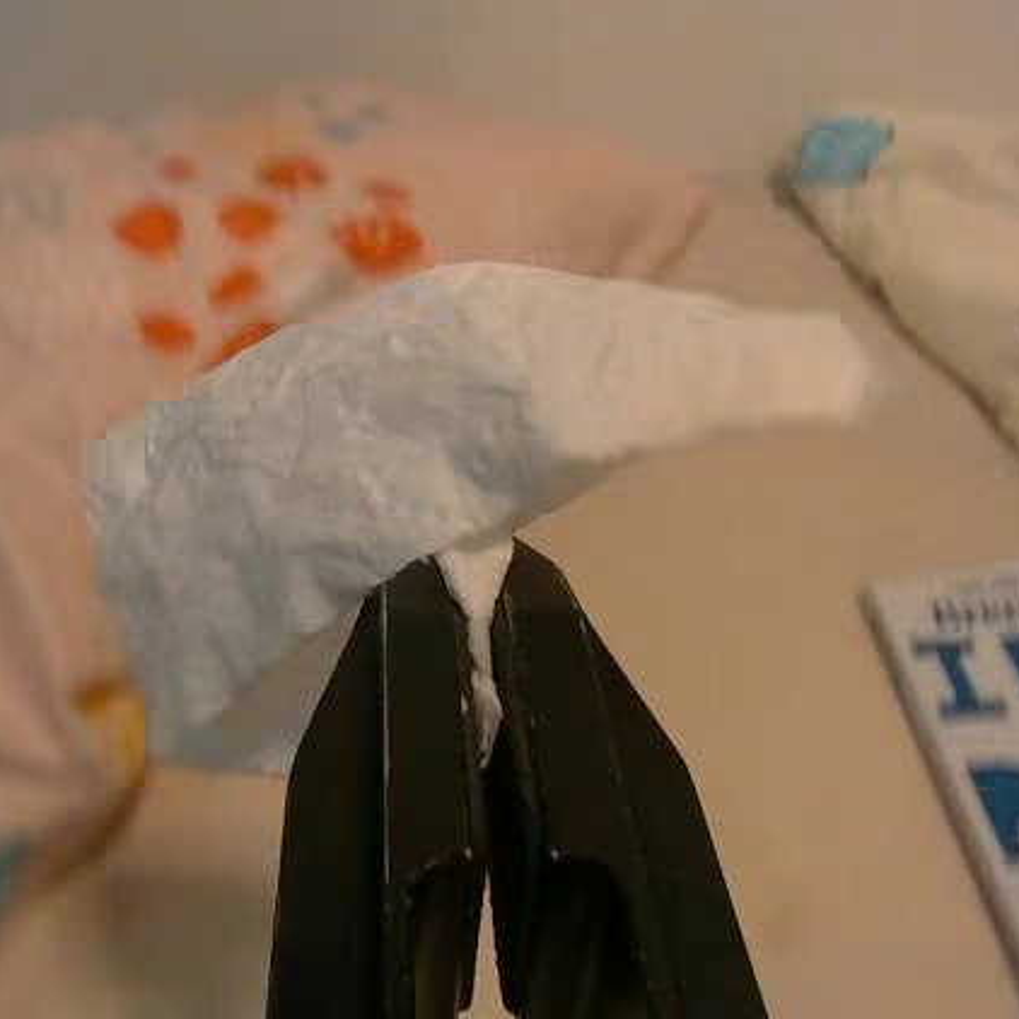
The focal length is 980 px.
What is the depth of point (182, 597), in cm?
12.8
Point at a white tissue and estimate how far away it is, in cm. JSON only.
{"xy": [389, 433], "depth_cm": 10.8}
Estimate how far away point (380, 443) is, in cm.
10.8
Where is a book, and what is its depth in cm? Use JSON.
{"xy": [1017, 662], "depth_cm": 38.1}
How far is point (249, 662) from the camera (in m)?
0.118
